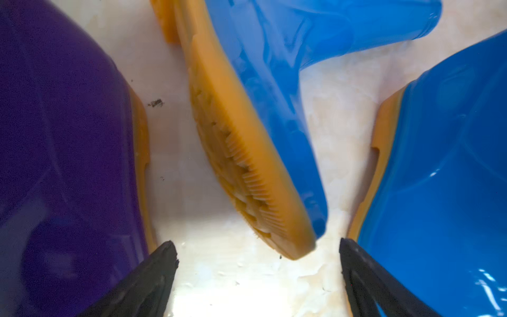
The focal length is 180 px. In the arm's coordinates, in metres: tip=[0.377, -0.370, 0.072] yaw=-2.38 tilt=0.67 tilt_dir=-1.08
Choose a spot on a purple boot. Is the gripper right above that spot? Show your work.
Purple boot: at (63, 154)
Spot straight below the gripper: (241, 230)
Gap right in the image: about -0.084 m
Gap up in the image: about 0.045 m
Image right, in the arm's axes = (cos(yaw), sin(yaw)) = (cos(-2.38), sin(-2.38)) = (-0.724, -0.690)
Image up, in the arm's axes = (-sin(yaw), cos(yaw)) = (0.690, -0.724)
Move = gap right * image right + gap up * image up = -0.084 * (-0.724, -0.690) + 0.045 * (0.690, -0.724) = (0.092, 0.025) m
Target = tip + move = (0.377, -0.370) + (0.092, 0.025) = (0.469, -0.345) m
Distance to move = sqrt(0.092^2 + 0.025^2) = 0.095 m
Lined up (within 0.02 m)? 0.095 >= 0.02, so no
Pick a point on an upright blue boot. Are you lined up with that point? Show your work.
Upright blue boot: at (444, 175)
Spot straight below the gripper: (241, 230)
Gap right in the image: about 0.140 m
Gap up in the image: about 0.041 m
Image right, in the arm's axes = (cos(yaw), sin(yaw)) = (cos(-2.38), sin(-2.38)) = (-0.724, -0.690)
Image up, in the arm's axes = (-sin(yaw), cos(yaw)) = (0.690, -0.724)
Move = gap right * image right + gap up * image up = 0.140 * (-0.724, -0.690) + 0.041 * (0.690, -0.724) = (-0.073, -0.126) m
Target = tip + move = (0.377, -0.370) + (-0.073, -0.126) = (0.304, -0.496) m
Distance to move = sqrt((-0.073)^2 + (-0.126)^2) = 0.146 m
Lined up (within 0.02 m)? 0.146 >= 0.02, so no
